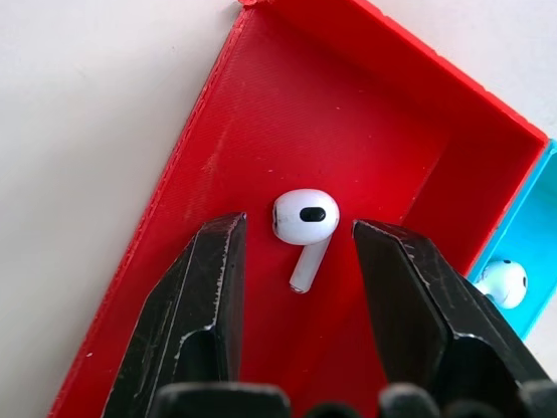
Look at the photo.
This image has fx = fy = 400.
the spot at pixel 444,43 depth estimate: 11.1 cm.
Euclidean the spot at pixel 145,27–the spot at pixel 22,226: 5.5 cm.
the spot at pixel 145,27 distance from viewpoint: 9.2 cm.
